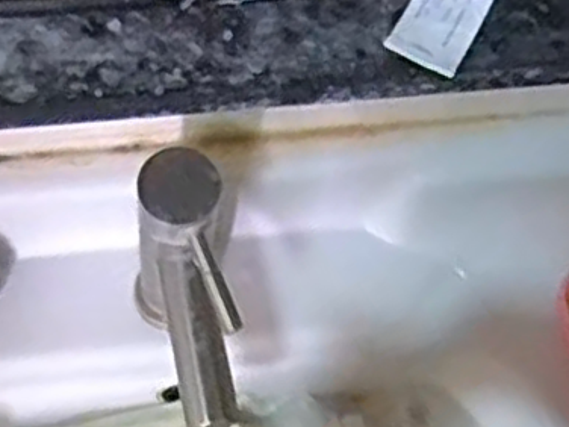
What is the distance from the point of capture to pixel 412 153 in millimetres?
646

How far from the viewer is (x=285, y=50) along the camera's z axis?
38.4 cm

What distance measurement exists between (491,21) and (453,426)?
38.1cm

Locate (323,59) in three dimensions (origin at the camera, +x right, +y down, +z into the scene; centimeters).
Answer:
(1.5, -6.1, 38.5)

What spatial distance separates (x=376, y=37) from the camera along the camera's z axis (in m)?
0.389

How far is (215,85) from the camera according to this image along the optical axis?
375mm

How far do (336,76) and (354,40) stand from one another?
0.057 feet

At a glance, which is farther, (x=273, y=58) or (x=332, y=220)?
(x=332, y=220)

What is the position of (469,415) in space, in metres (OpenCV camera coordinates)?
(0.133, 0.145, 0.694)

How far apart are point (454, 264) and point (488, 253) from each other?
0.024 meters

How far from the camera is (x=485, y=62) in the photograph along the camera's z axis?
0.393 meters

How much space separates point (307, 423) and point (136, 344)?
135 mm

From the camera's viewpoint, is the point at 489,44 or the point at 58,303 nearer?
the point at 489,44

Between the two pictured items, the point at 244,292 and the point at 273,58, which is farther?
the point at 244,292

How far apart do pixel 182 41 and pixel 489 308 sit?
0.384 metres

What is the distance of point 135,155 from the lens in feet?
2.008

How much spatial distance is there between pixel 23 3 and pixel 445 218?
0.408 metres

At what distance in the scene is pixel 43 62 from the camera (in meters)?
0.371

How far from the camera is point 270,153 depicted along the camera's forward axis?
616 mm

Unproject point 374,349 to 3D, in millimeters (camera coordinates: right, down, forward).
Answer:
(63, 96, 680)

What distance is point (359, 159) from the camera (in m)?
0.636
